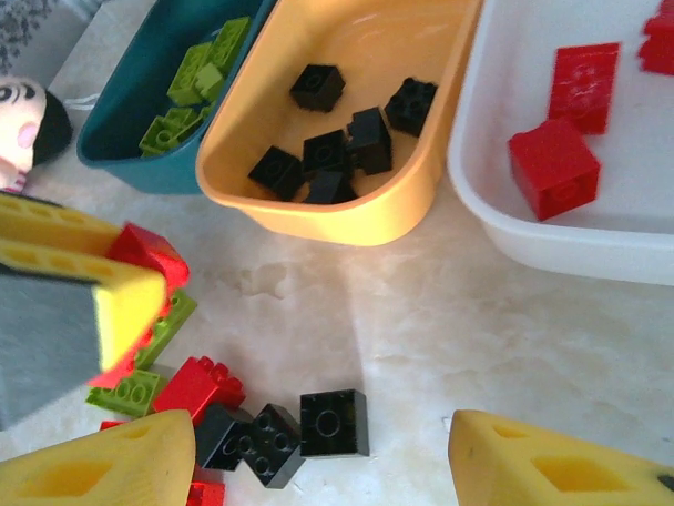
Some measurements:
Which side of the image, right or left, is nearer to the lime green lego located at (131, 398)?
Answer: left
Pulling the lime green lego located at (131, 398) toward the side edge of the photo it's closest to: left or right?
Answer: left
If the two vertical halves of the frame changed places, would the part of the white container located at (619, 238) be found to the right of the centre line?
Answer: no
